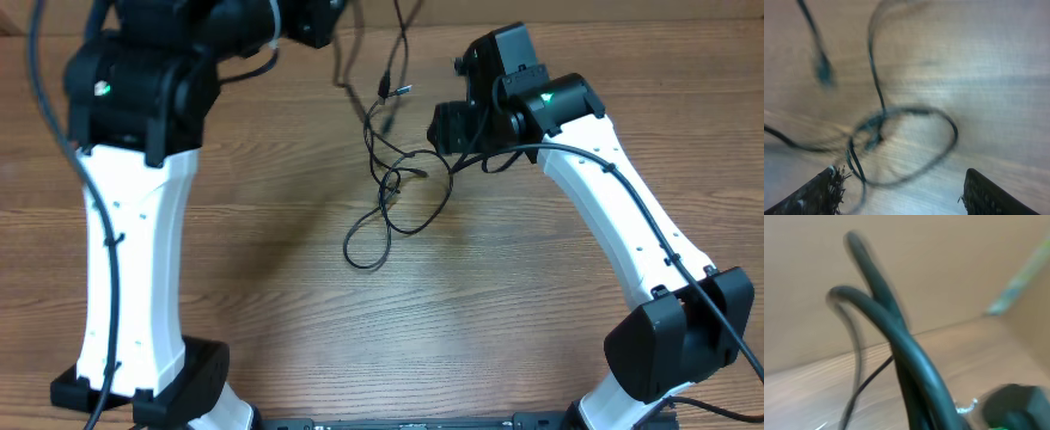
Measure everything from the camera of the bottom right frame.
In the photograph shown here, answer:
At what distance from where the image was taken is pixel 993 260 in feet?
2.448

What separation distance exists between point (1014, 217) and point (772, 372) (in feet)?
2.183

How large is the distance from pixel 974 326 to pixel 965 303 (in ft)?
0.507

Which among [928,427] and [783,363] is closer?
[928,427]

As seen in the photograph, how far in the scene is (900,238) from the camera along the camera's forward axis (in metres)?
0.515

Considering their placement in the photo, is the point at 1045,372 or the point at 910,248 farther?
the point at 1045,372

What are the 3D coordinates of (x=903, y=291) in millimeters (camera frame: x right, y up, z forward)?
(-6, 73, 640)

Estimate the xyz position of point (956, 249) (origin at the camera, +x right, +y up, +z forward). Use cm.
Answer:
(11.8, 17.2, 62.3)

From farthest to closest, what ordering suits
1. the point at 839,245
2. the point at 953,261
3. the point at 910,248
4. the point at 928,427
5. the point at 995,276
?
the point at 995,276 → the point at 953,261 → the point at 910,248 → the point at 839,245 → the point at 928,427

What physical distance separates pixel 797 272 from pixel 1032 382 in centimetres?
79.1

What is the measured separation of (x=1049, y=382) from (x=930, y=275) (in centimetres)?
62.3

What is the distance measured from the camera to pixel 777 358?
0.591m

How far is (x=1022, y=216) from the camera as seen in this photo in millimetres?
658

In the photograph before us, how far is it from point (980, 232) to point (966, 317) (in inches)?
15.44

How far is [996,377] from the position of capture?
2.739ft

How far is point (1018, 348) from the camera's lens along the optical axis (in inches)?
38.55

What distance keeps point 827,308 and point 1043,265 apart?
2.427ft

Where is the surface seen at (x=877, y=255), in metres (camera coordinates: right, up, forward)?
(-0.052, 0.125, 0.521)

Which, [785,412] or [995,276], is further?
[995,276]

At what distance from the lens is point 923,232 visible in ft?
1.743

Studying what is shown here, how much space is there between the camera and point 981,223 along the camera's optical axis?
596mm

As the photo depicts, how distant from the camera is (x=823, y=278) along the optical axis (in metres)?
0.496

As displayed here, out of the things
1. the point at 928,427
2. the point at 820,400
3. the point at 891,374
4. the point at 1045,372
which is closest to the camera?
the point at 928,427
